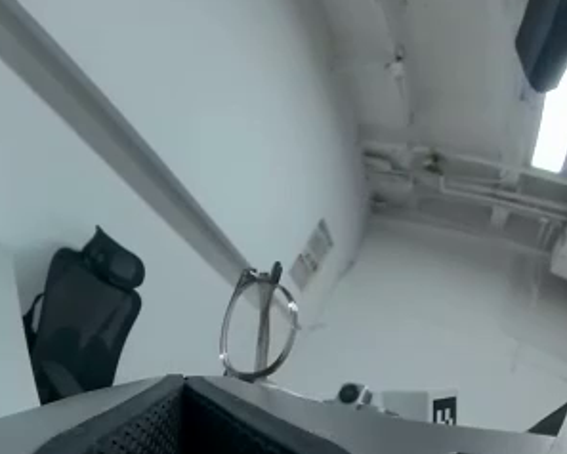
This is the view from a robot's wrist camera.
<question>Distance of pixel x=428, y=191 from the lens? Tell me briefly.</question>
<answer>Maybe 282 cm.</answer>
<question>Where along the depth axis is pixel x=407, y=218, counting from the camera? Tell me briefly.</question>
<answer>Around 316 cm.</answer>
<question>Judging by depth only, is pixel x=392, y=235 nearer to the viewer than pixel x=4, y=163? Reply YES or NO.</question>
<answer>NO</answer>
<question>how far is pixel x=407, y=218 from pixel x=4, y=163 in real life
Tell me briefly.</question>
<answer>I get 336 cm.</answer>
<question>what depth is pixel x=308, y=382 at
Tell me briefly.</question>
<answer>244 cm.</answer>
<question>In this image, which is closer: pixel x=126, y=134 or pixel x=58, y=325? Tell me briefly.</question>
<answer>That would be pixel x=58, y=325.</answer>
